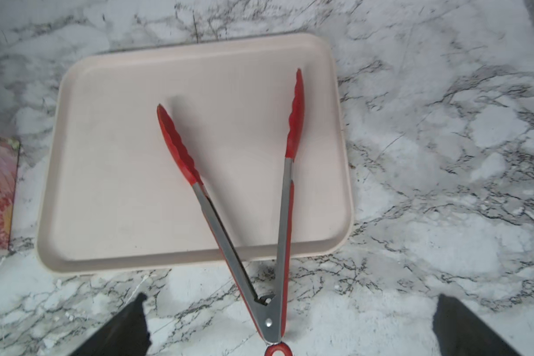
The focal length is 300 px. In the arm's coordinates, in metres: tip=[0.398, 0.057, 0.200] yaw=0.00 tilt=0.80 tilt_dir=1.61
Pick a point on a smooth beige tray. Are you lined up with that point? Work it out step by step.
Smooth beige tray: at (120, 212)
Where the gripper would land if lowered vertically: (301, 283)
Error right in the picture ~ -0.182 m
Error up in the picture ~ 0.061 m
Picture right, in the arm's axes = (cos(yaw), sin(yaw)) = (cos(0.00), sin(0.00)) = (1.000, 0.000)
Picture up, in the arm's axes = (-sin(yaw), cos(yaw)) = (0.000, 1.000)
Move = error right * picture right + error up * picture up = -0.182 * (1.000, 0.000) + 0.061 * (0.000, 1.000) = (-0.182, 0.061) m
Target = tip + move = (0.398, 0.057) + (-0.182, 0.061) = (0.216, 0.118) m
Distance to move = sqrt((-0.182)**2 + 0.061**2) = 0.192 m
Lined up (within 0.02 m)? 0.192 >= 0.02, so no
